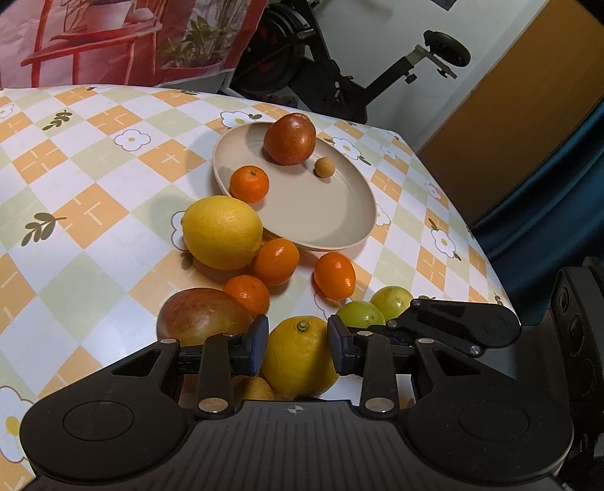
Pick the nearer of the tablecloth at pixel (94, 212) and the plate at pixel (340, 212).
tablecloth

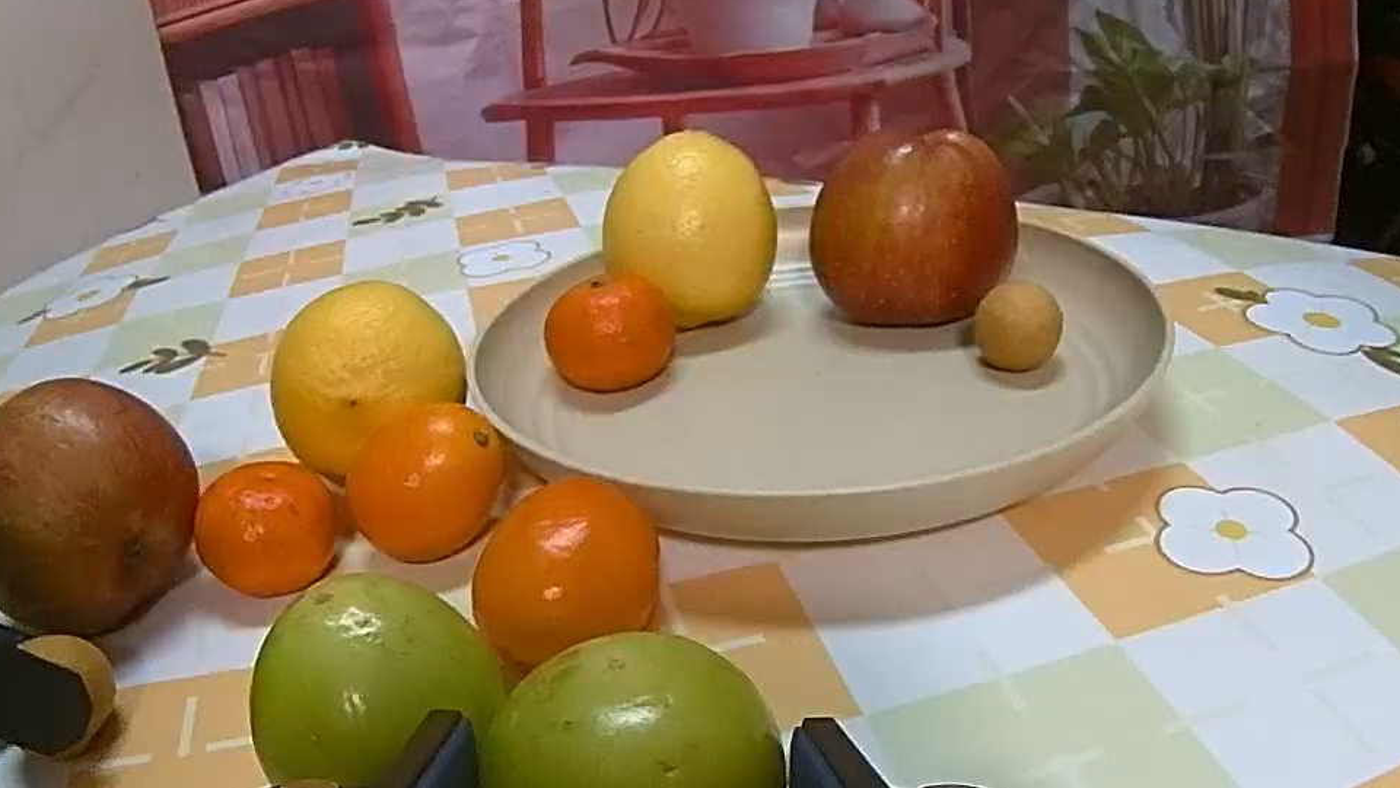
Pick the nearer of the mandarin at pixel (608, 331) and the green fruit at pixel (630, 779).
green fruit

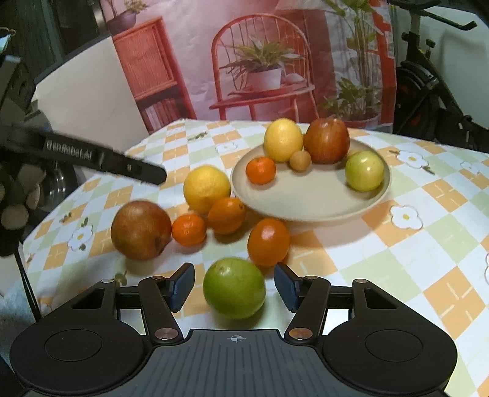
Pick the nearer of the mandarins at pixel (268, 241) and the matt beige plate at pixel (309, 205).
mandarins

